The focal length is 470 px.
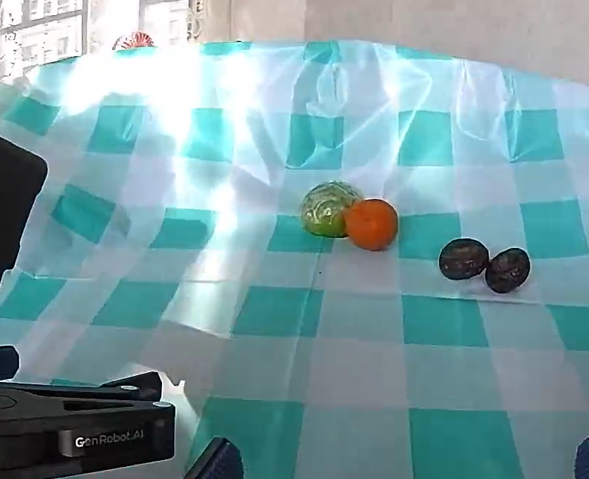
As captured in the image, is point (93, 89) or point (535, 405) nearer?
point (535, 405)

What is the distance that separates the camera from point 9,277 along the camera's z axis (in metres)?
0.370

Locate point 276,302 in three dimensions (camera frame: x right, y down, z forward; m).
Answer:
(-0.013, 0.044, 0.331)

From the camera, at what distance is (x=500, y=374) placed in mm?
252

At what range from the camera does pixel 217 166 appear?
46.8cm

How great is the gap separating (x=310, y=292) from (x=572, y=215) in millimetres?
243

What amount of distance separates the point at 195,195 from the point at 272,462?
0.302 m

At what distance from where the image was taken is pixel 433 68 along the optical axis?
1.416 feet

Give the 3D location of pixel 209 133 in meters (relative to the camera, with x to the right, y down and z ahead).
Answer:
(-0.091, -0.110, 0.472)

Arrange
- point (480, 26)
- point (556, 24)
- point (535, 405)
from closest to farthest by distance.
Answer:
point (535, 405) → point (556, 24) → point (480, 26)

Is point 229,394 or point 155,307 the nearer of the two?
point 229,394

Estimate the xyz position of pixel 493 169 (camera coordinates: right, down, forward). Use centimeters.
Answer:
(18.8, -7.3, 42.0)

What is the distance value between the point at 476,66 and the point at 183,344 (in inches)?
14.65

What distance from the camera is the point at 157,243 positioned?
0.423m

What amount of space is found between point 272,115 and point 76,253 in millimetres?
229

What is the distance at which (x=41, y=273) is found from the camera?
38.7 centimetres

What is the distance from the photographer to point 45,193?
39.9 cm

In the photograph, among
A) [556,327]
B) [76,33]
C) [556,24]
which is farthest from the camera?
[76,33]

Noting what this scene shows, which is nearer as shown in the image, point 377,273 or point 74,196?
point 377,273

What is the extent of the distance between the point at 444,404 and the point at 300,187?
0.277 m

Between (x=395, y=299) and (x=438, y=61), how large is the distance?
0.839 feet

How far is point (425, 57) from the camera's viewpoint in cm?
43.3

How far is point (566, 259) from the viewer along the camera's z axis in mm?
349
